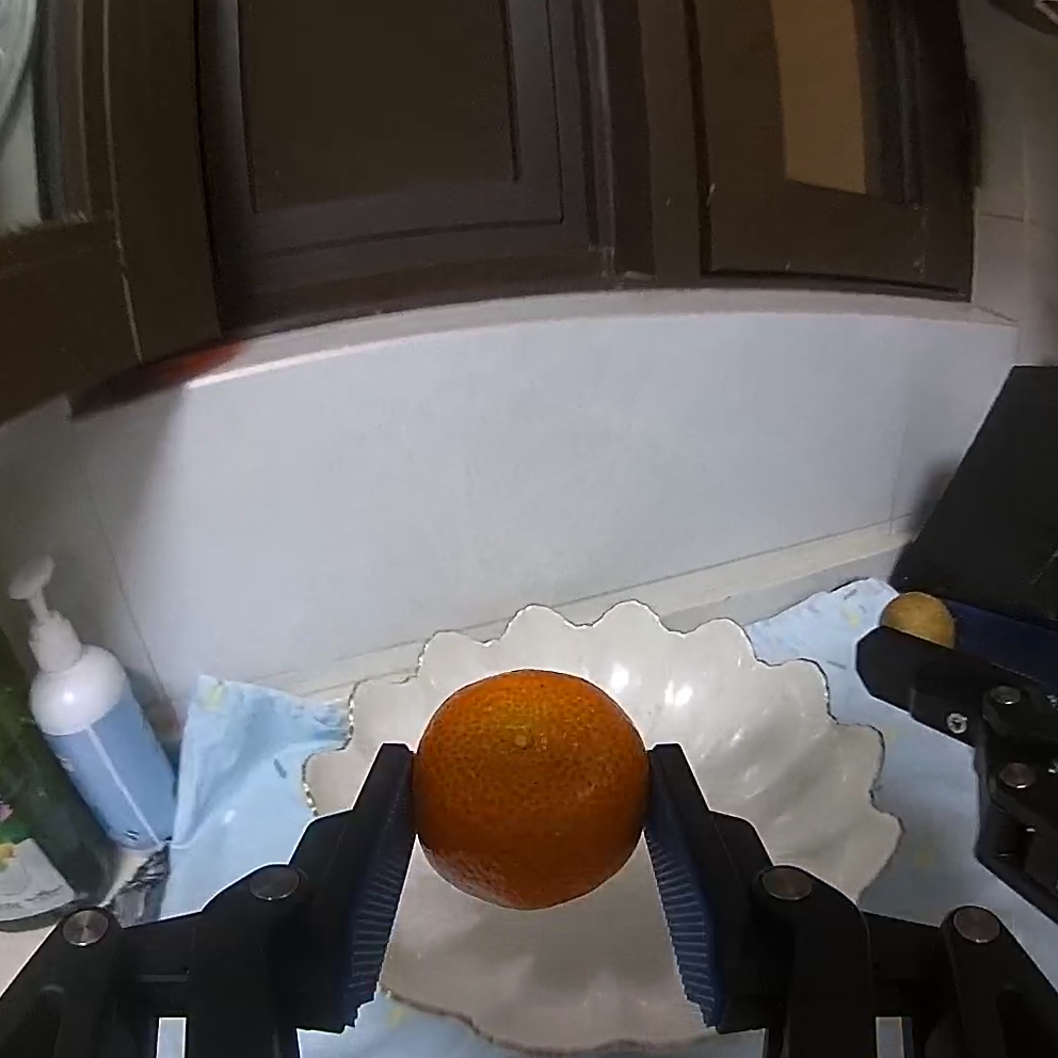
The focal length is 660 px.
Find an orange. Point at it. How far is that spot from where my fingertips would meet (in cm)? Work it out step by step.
Where the fingertips would meet: at (526, 764), depth ≈ 13.1 cm
Orange: at (532, 791), depth ≈ 10.1 cm
Ahead = object depth - fingertip depth = 10.1 - 13.1 = -3.0 cm
Right of the fingertips ≈ 0.1 cm
Down from the fingertips ≈ -0.3 cm
Distance = √(ahead² + right² + down²) = √((-3.0)² + 0.1² + (-0.3)²) = 3.0 cm
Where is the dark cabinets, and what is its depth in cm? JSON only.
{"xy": [388, 82], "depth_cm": 36.3}
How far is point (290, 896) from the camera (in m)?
0.074
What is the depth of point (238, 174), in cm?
36.0
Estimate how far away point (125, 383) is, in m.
0.289
